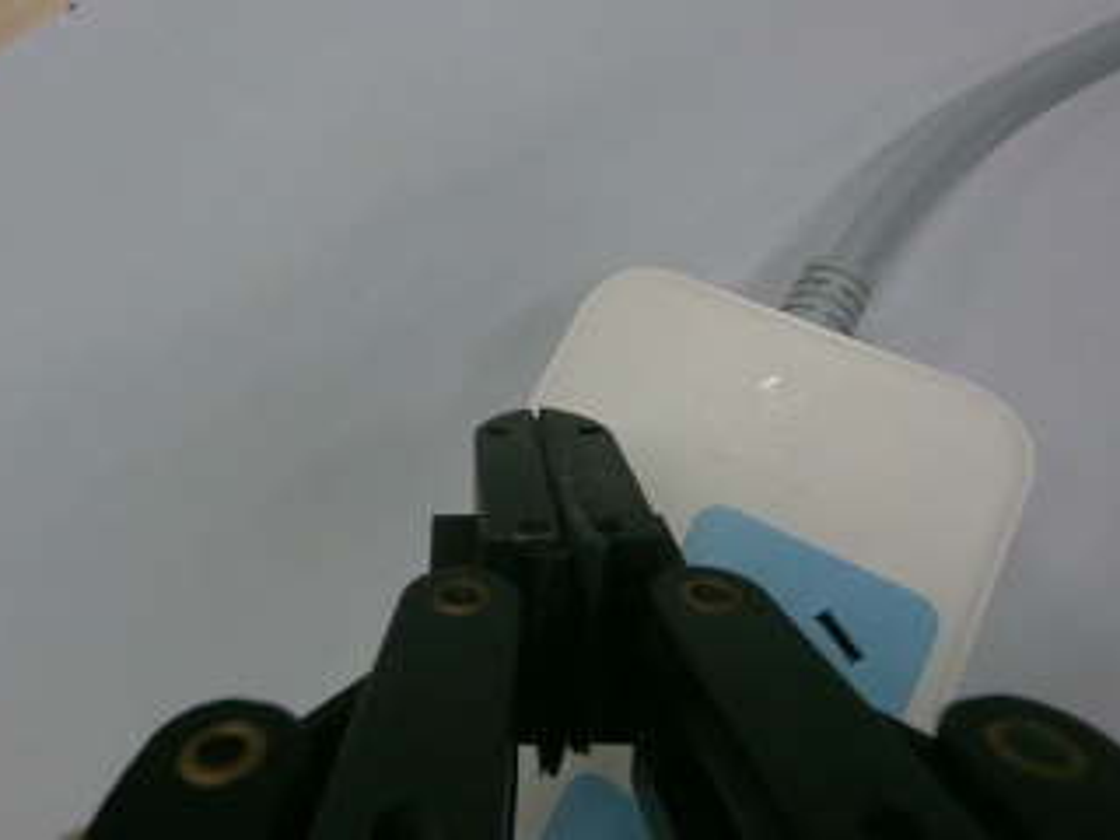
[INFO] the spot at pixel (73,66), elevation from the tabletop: 0 centimeters.
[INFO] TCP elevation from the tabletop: 4 centimeters.
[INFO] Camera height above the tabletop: 15 centimeters.
